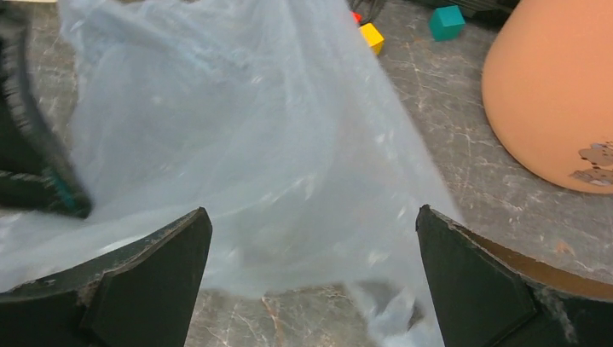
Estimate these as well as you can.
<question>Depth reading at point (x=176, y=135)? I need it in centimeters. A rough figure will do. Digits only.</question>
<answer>31</answer>
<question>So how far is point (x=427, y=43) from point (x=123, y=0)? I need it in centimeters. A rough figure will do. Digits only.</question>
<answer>34</answer>
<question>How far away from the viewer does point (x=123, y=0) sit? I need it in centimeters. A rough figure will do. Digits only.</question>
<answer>41</answer>
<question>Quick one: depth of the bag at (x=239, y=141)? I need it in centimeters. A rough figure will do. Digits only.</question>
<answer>31</answer>
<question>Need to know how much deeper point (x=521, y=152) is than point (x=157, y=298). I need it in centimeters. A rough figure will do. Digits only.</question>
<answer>24</answer>
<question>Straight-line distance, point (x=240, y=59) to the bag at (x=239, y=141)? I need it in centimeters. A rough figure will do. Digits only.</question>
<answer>7</answer>
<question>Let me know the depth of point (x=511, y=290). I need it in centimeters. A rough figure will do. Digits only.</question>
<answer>8</answer>
